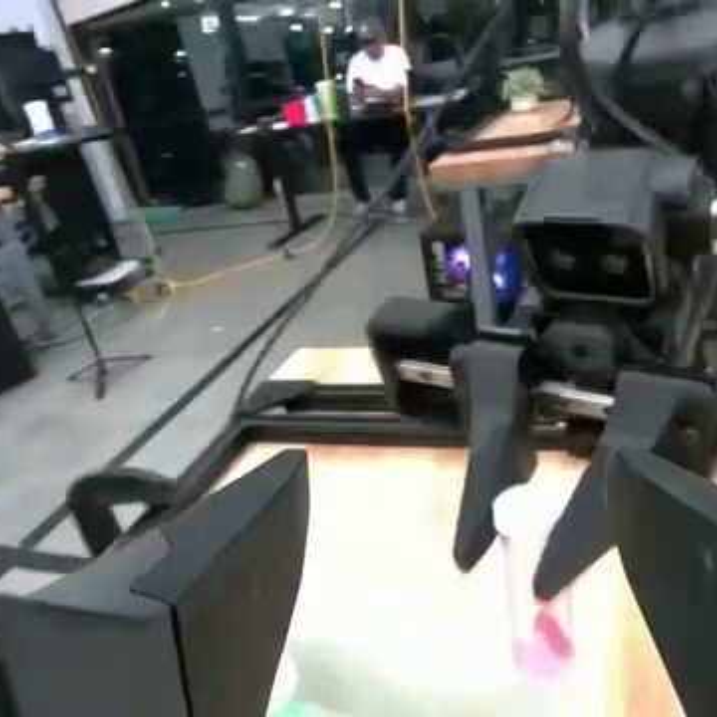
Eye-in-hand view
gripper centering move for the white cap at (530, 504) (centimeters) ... 2.7 to the right / 5.0 down
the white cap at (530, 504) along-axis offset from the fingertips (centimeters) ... 7.1
